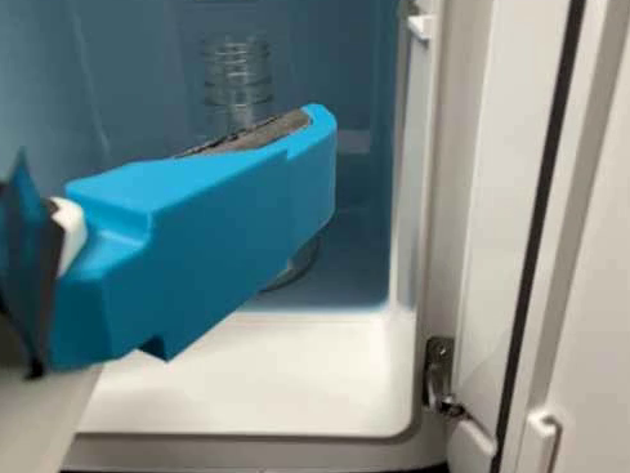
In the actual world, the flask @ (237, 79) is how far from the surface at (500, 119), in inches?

9.6 inches

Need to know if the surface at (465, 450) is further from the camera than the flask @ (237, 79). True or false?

False

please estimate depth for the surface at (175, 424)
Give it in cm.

24.3 centimetres

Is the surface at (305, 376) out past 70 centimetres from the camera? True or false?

False

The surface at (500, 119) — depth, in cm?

16.2 centimetres

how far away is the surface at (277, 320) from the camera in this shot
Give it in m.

0.301 metres

